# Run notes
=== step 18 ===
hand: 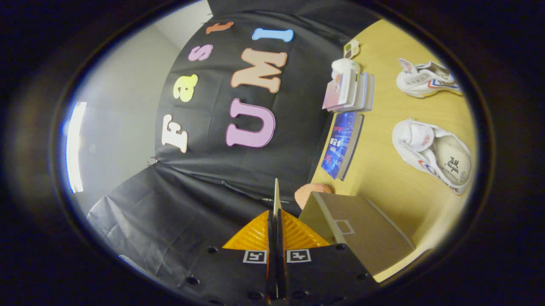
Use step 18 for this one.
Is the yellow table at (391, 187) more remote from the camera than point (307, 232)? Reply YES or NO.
YES

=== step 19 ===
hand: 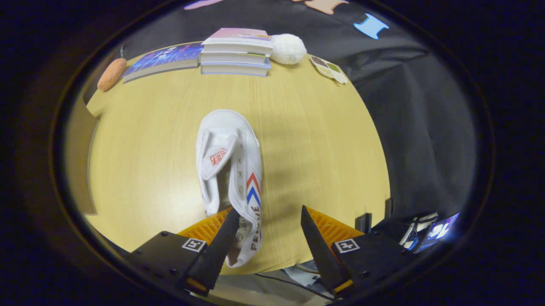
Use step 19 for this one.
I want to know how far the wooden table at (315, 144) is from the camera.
28.1cm, roughly.

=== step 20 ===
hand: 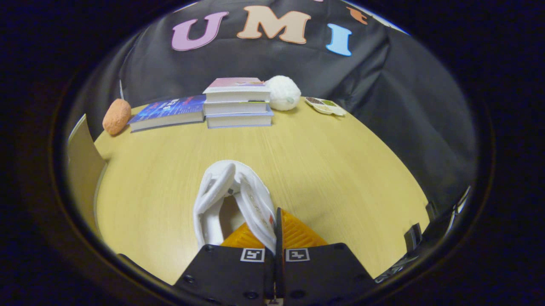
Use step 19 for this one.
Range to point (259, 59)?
24.6cm.

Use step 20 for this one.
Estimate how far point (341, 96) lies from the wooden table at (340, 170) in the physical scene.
Somewhere around 71.1cm.

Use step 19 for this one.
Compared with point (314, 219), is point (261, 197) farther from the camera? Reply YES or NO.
YES

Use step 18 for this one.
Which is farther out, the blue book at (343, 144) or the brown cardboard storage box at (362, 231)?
It would be the blue book.

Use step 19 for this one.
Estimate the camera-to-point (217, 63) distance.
I'd estimate 22.7cm.

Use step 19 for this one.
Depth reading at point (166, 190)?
Depth: 16.1cm.

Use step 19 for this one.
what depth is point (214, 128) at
16.9cm.

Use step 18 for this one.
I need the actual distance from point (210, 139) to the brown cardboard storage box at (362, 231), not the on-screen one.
Looks like 96.1cm.

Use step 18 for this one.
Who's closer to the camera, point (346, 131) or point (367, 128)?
The nearer one is point (367, 128).

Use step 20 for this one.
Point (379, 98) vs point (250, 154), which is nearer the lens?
point (250, 154)

